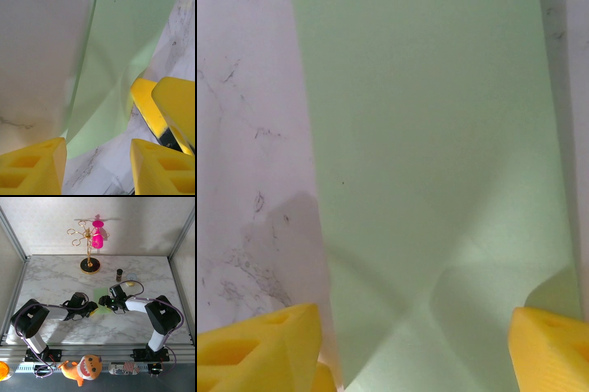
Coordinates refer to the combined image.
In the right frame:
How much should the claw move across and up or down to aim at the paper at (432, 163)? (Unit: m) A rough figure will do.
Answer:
0.00 metres right / 0.04 metres up
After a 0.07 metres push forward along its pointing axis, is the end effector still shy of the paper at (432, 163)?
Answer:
no
